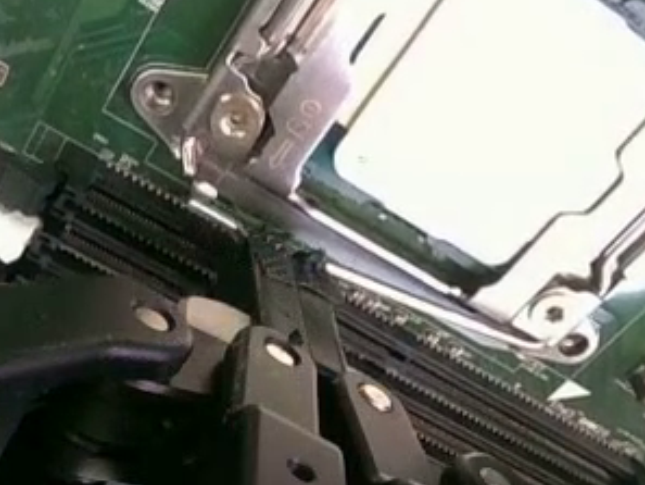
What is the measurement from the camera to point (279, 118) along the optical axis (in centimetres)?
14.3

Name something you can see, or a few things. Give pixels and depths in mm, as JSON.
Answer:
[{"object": "cpu", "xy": [504, 103], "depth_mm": 144}]

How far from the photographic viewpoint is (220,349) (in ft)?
0.400

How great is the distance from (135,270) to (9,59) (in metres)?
0.043

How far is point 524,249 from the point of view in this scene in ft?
0.519

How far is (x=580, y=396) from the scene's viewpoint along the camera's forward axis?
0.602 ft

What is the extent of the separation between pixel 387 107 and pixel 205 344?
0.050 m

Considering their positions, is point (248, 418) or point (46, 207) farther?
point (46, 207)

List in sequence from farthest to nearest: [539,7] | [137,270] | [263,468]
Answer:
[137,270] → [539,7] → [263,468]

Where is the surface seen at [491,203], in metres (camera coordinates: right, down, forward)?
(0.028, -0.006, 0.153)

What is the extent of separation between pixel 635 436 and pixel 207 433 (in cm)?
11.7

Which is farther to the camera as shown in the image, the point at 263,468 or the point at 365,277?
the point at 365,277

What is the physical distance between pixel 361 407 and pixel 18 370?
0.167 ft

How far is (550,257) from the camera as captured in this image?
0.523 feet

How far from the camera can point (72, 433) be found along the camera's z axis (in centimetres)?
10.1

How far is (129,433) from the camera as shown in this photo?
0.104m

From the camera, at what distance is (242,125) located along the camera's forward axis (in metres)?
0.145

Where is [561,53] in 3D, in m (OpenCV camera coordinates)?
(0.036, -0.028, 0.140)
